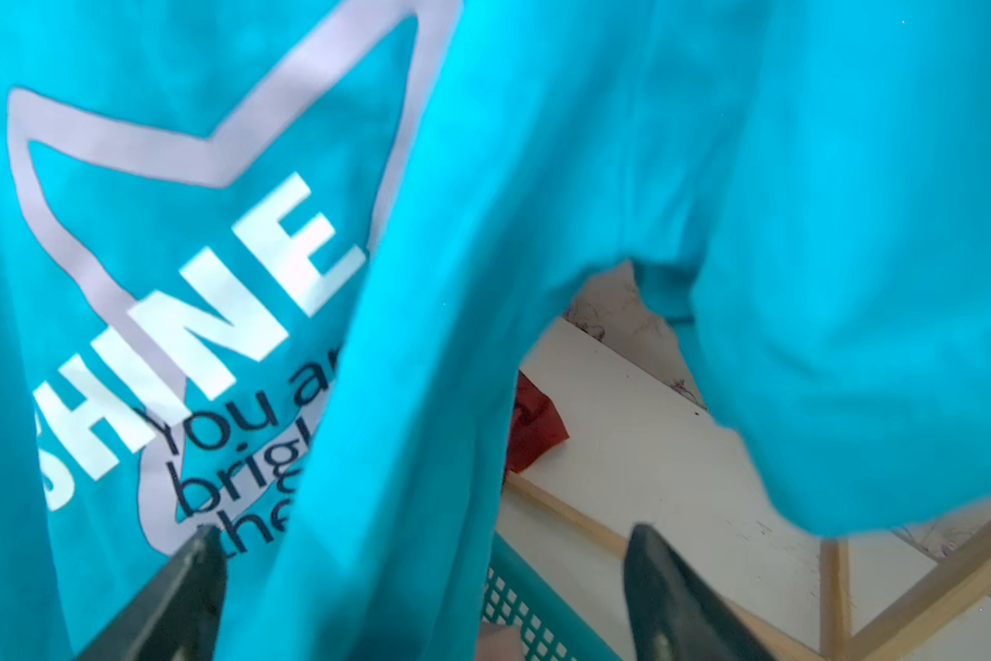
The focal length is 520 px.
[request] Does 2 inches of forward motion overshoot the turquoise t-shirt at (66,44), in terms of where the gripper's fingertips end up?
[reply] Nope
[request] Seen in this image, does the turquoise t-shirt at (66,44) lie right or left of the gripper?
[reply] Left
